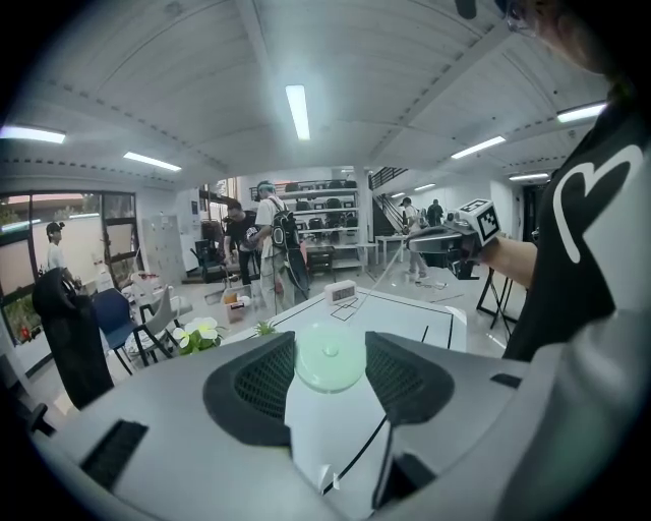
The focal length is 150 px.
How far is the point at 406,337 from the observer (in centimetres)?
39.9

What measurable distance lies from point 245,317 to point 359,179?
3.746 m

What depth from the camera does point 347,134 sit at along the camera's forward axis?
2.514 metres

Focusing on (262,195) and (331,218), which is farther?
(331,218)

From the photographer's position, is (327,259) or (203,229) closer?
(327,259)

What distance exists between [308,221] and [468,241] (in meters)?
3.429

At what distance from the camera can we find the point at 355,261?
12.980 ft

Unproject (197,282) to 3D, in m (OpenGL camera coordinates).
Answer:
(-3.498, -0.612, -3.389)

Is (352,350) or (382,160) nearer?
(352,350)

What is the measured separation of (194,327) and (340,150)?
3.997 meters

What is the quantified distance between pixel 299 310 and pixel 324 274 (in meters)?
2.955

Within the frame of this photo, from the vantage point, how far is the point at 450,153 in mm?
2726

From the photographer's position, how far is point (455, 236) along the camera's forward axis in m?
0.239

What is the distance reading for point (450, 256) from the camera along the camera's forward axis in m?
0.278

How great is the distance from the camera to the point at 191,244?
3681 mm

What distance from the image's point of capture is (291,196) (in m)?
3.359

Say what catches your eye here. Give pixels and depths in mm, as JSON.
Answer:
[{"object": "case", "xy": [328, 358], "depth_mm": 85}]

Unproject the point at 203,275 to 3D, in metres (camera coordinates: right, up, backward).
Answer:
(-2.070, -0.261, -2.154)
